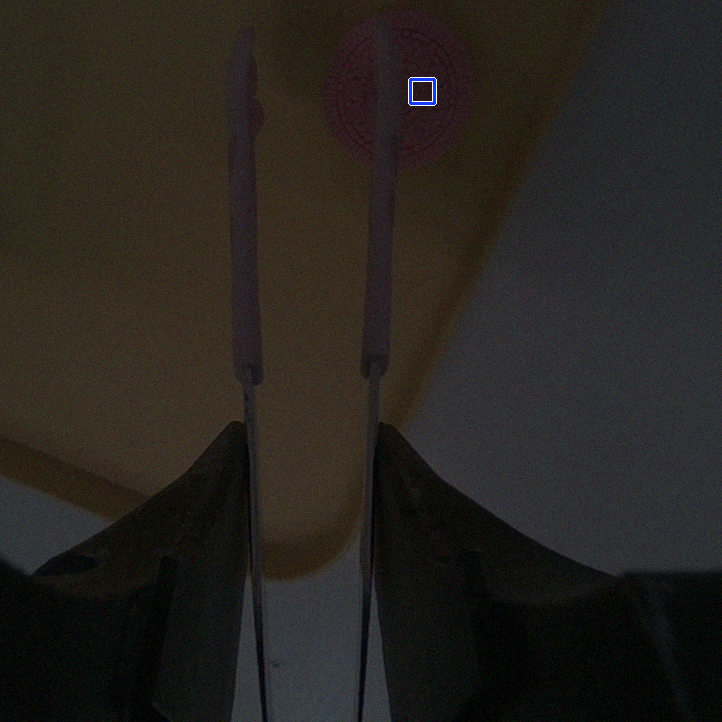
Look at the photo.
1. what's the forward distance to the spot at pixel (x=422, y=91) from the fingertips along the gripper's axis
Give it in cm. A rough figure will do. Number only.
9
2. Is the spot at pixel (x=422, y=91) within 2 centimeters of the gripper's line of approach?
no
